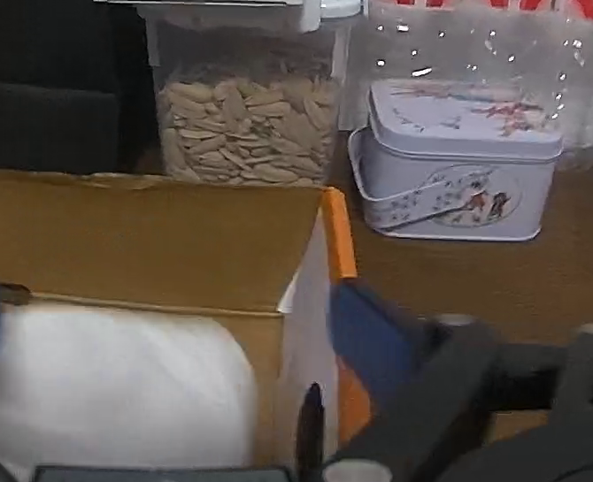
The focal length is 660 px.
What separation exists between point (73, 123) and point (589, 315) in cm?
29.8

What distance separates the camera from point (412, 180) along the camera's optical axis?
341mm

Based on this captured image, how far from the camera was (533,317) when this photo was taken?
12.20 inches

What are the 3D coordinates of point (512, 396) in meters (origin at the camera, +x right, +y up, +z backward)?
(0.031, -0.023, -0.090)

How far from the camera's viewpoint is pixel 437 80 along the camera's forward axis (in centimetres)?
39.2

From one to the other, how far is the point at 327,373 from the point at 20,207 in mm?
154

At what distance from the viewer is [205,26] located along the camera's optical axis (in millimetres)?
306

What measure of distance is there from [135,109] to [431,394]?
318 millimetres

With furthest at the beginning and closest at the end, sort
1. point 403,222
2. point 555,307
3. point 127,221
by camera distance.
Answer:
point 403,222 > point 555,307 > point 127,221

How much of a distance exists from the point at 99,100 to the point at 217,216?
129mm

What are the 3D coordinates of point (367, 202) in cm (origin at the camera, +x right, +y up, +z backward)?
(3.9, 2.0, -35.7)

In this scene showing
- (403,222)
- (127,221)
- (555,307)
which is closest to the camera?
(127,221)

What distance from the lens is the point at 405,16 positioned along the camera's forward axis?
0.375 meters

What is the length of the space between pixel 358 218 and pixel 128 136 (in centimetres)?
14.0

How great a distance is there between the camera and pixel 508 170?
33.8 cm

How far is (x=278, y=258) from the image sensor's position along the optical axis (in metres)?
0.278

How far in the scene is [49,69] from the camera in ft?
1.113

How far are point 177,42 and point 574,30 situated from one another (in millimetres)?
247

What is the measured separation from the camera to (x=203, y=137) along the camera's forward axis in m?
0.354

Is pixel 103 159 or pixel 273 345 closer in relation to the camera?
pixel 273 345

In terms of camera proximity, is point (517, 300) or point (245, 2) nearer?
point (245, 2)

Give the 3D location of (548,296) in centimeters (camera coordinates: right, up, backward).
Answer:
(13.1, -3.2, -32.4)

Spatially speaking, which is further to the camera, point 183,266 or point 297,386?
point 183,266
